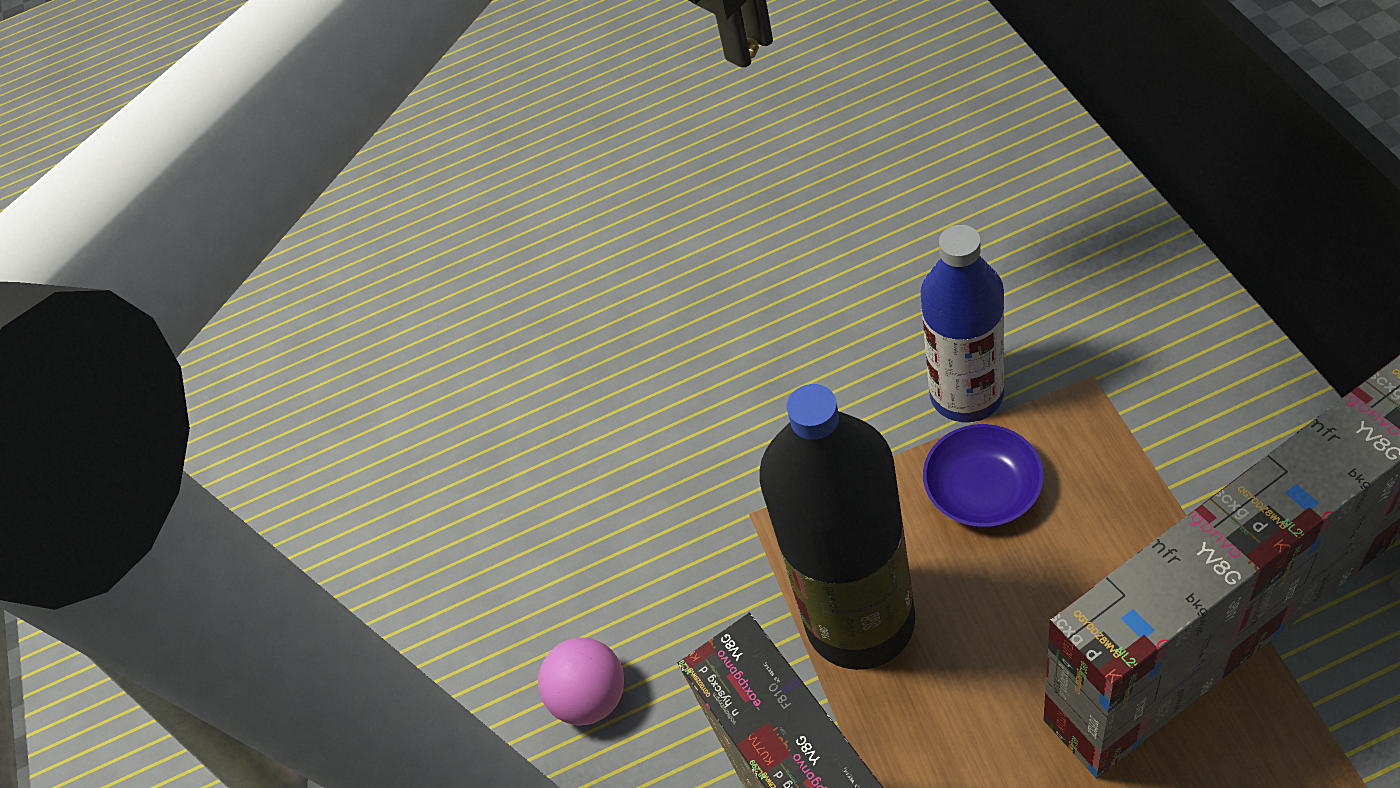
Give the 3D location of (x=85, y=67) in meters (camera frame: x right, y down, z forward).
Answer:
(-0.772, -0.410, 1.647)

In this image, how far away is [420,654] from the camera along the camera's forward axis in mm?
1097

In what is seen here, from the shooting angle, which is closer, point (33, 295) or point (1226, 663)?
point (33, 295)

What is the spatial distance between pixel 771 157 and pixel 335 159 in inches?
37.86

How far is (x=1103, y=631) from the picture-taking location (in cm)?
80.6

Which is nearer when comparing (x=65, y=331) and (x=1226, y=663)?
(x=65, y=331)

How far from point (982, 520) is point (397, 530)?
20.13 inches

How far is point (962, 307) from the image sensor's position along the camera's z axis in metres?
0.996

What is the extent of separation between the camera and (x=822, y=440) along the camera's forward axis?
0.793m

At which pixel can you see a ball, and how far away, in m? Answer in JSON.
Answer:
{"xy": [581, 681], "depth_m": 0.987}

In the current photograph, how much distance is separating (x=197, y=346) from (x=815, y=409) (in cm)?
81.0

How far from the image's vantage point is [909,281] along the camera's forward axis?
121.4 centimetres

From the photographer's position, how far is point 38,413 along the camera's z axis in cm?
28.6

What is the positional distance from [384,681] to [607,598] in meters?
0.629

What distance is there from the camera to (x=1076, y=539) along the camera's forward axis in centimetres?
104.1

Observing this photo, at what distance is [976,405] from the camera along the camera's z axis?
43.22 inches

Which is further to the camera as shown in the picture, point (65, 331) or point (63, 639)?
point (63, 639)

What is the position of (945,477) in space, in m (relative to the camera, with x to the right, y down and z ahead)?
(0.204, 0.069, 1.087)
